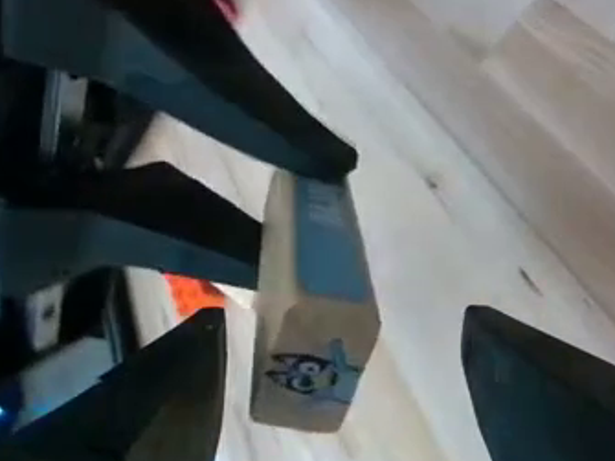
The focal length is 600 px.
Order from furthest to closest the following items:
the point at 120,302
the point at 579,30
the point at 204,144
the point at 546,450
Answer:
the point at 120,302, the point at 204,144, the point at 579,30, the point at 546,450

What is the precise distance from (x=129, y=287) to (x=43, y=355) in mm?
386

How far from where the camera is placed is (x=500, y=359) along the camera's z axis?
0.09 meters

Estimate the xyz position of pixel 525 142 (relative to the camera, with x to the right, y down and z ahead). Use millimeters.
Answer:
(102, -41, 280)

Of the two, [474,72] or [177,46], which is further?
[474,72]

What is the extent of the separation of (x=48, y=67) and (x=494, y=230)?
215 mm

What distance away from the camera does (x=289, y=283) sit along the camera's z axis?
9.1 cm

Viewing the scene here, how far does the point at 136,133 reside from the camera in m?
0.62

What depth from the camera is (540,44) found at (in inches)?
11.24

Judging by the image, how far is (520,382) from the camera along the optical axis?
8.5 cm

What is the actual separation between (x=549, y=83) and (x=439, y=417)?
16.4 centimetres

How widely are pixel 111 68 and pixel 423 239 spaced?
0.712 feet

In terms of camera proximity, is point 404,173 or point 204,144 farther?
point 204,144

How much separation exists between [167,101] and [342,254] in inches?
2.16

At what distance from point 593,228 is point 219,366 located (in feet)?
0.66

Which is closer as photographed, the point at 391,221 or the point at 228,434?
the point at 391,221

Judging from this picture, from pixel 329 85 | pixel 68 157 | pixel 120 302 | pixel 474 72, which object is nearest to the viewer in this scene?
pixel 68 157

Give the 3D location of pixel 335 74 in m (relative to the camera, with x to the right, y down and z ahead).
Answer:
(0.018, -0.104, 0.399)

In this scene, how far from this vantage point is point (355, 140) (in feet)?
1.21

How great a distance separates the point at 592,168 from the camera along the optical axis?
254 millimetres

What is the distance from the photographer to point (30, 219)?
14.3 cm

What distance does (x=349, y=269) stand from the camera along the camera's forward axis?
9.5cm

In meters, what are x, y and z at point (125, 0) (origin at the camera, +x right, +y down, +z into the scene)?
(-0.039, -0.049, 0.126)
